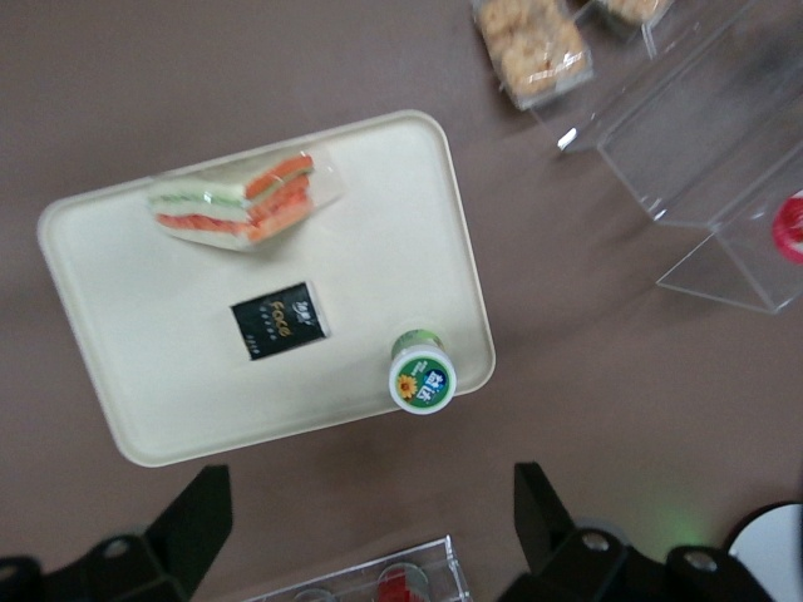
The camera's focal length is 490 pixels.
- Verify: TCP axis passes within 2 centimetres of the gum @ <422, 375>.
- Nope
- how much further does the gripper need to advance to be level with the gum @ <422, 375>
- 23.1 centimetres
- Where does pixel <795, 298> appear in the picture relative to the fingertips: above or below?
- Above
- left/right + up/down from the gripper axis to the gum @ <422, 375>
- Right by 2.1 centimetres; down by 3.6 centimetres
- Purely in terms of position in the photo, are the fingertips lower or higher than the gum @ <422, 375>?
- Lower
